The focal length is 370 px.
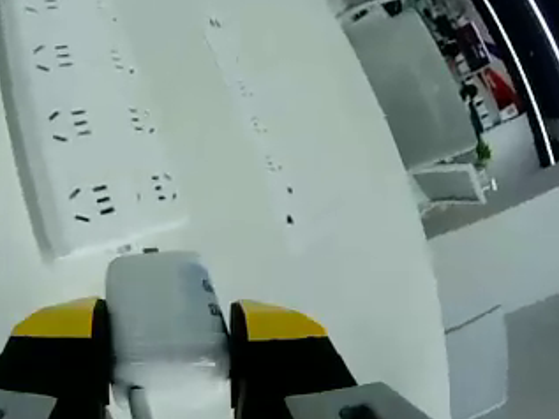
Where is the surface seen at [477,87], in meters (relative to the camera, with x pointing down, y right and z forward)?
(-1.272, 2.467, 3.856)

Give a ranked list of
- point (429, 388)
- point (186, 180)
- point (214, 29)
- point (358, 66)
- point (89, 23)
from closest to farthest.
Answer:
point (89, 23), point (186, 180), point (214, 29), point (429, 388), point (358, 66)

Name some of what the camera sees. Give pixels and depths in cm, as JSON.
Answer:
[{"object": "long white power strip", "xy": [74, 138], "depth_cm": 17.2}, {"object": "white block charger", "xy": [164, 319], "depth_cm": 9.7}]

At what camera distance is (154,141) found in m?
0.221

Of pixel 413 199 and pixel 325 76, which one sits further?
pixel 413 199

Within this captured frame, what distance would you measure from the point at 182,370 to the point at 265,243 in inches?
9.79

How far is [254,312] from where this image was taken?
0.105 meters

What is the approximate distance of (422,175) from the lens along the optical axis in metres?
1.523

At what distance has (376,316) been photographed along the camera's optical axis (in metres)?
0.514

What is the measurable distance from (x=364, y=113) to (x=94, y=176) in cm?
63.6

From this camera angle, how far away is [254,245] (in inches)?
12.80

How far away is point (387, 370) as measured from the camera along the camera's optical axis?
1.701ft

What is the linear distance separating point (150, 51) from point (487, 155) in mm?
4428

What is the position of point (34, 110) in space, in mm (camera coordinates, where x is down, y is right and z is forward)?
(-51, -129, 161)

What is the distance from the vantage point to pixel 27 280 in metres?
0.160

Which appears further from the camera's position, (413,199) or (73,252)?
(413,199)

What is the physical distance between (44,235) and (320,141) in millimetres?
384

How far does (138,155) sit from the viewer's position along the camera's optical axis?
0.668 feet
